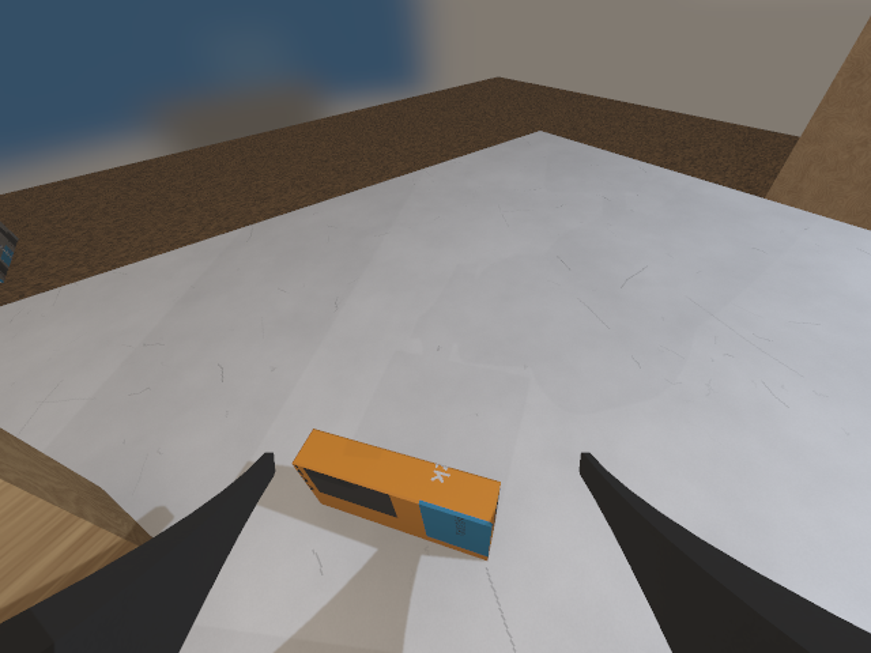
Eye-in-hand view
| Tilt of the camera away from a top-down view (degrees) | 46° |
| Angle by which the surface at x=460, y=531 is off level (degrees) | 90° |
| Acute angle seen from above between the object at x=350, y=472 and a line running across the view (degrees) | 18° |
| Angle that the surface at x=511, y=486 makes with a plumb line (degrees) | 90° |
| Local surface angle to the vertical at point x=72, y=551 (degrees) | 0° |
